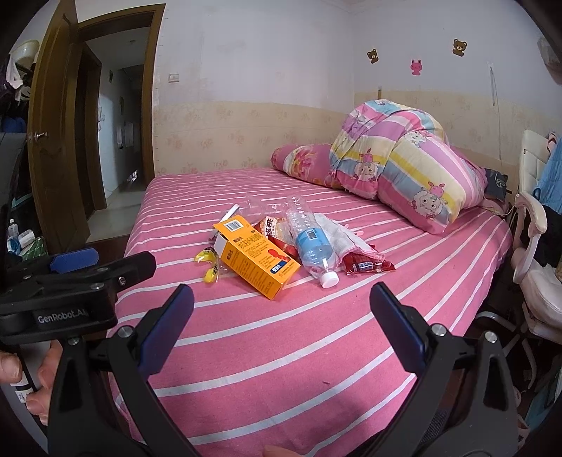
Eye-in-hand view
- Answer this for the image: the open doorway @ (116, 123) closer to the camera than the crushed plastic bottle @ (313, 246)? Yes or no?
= No.
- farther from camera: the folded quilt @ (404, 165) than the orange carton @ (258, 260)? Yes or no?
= Yes.
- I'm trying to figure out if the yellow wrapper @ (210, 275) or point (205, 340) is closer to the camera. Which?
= point (205, 340)
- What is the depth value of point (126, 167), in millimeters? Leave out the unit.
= 3516
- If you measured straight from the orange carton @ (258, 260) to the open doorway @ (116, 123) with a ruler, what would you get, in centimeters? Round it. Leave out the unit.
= 421
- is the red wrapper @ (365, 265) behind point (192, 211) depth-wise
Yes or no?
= No.
